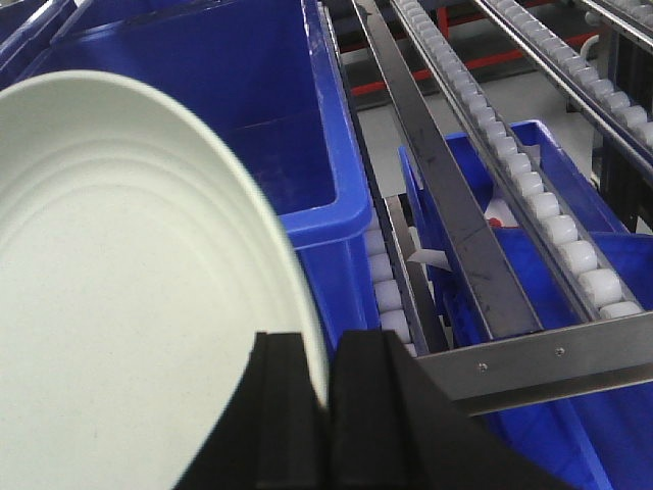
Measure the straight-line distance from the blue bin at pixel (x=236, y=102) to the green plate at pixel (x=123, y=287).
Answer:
Close to 57cm.
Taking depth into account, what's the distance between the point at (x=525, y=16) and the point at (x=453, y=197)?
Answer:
Best guess: 49cm.
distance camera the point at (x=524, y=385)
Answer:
Estimated at 40cm.
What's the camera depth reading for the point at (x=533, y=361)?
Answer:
38cm.
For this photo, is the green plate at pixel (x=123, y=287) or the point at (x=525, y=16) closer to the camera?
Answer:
The closer one is the green plate at pixel (x=123, y=287).
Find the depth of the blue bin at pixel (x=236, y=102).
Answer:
Approximately 70cm.
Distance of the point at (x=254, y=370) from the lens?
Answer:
About 10cm.
